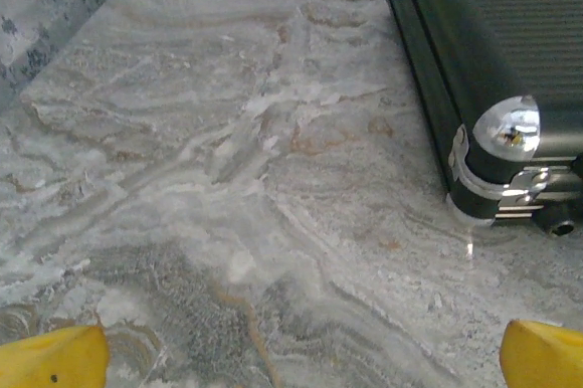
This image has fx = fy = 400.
**Question:** Right or left: which way to slide the gripper toward the black case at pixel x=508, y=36? Reply in plain English.
**Answer:** The lateral correction needed for the black case is to the right.

**Question:** Which way, up or down in its own camera frame, should the end effector shift to point directly at the black case? Reply in plain English.
**Answer:** Seen from the hand camera, aiming at the black case calls for a shift up.

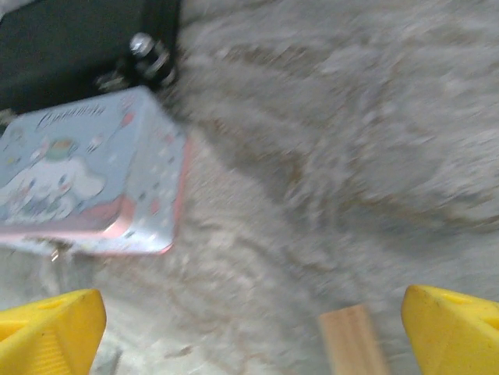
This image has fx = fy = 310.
**Question:** Right or left: which way to slide the gripper toward the black case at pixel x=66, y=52? Reply in plain English.
**Answer:** The lateral correction needed for the black case is to the left.

**Question:** Which way, up or down in its own camera frame, should the end effector shift to point directly at the black case? Reply in plain English.
**Answer:** Seen from the hand camera, aiming at the black case calls for a shift up.

